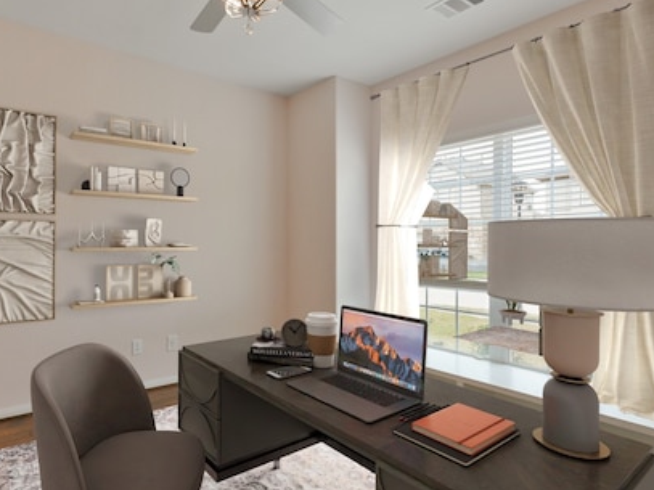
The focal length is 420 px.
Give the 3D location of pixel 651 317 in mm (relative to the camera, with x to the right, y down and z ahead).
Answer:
(1620, 359, 2485)

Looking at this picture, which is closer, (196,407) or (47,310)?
(196,407)

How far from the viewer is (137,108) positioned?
3.16 meters

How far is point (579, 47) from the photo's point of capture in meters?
2.74

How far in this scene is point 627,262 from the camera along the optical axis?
117 centimetres

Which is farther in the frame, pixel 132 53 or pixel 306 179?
pixel 306 179

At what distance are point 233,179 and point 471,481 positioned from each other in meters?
3.20

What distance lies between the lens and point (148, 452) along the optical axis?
150cm

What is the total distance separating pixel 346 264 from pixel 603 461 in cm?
265

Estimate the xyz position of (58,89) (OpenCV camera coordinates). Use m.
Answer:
(-1.95, -1.13, 2.73)

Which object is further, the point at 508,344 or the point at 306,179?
the point at 306,179

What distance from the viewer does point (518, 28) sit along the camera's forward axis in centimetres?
304

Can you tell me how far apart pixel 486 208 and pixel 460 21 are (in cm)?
132

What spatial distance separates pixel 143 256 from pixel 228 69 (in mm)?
1750

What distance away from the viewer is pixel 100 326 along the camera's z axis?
9.88 feet

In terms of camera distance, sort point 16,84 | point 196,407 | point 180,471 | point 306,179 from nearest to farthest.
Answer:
point 180,471 → point 196,407 → point 16,84 → point 306,179

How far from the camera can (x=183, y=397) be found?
6.68 ft

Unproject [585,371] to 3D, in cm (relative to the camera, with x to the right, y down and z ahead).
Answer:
(69, 34, 131)

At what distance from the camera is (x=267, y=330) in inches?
81.1

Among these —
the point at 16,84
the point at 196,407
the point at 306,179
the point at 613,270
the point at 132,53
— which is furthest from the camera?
the point at 306,179

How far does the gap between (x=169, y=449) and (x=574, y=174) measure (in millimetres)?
2632

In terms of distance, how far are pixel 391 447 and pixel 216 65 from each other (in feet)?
10.4

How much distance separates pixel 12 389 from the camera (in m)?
2.62
